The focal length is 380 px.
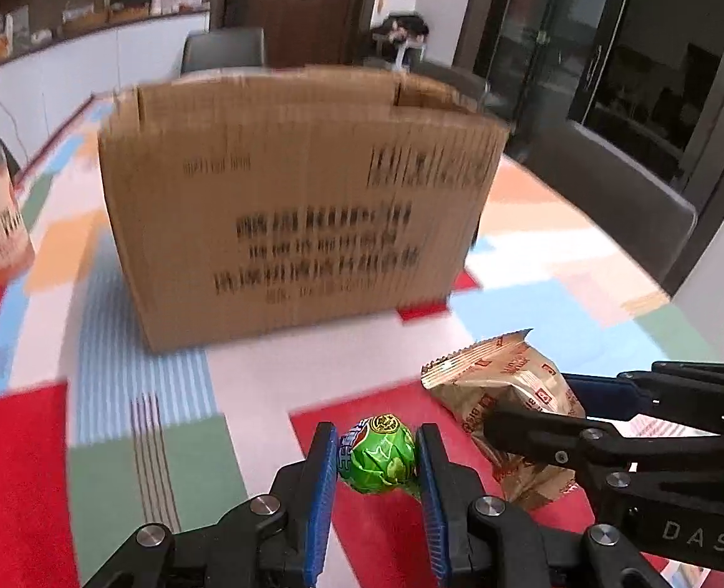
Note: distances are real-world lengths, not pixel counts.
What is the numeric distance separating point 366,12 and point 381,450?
2.580 m

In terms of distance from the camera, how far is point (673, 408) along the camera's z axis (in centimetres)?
12.1

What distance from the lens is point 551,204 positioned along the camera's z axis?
20.78 inches

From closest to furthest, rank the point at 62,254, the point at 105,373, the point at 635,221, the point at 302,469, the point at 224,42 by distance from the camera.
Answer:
the point at 302,469, the point at 105,373, the point at 62,254, the point at 635,221, the point at 224,42

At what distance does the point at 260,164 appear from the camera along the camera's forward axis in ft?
0.574

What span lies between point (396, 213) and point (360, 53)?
242.0cm

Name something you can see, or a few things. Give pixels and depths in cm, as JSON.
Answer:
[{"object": "green-wrapped lollipop", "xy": [380, 454], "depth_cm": 10.5}, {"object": "cardboard box", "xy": [294, 207], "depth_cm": 19.8}]

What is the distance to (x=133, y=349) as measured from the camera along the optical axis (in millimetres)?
234

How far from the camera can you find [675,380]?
0.416 ft

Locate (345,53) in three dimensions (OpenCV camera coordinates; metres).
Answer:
(-0.127, -1.631, 2.219)

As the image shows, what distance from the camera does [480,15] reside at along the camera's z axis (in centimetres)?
155.7

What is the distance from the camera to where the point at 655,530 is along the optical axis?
0.063 metres

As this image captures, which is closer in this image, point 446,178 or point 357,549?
point 357,549

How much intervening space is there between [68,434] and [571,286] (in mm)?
465

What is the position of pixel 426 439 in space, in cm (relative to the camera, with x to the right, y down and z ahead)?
(1.9, 4.2, 10.5)

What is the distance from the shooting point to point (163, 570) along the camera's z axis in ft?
0.174

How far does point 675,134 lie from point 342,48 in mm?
2741

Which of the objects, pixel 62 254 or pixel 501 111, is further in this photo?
pixel 501 111
